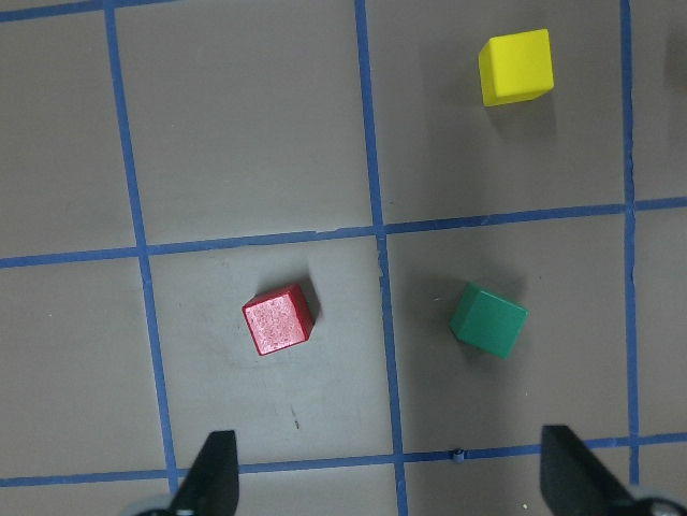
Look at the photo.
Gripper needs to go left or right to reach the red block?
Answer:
left
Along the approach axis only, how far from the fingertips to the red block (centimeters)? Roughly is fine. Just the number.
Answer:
29
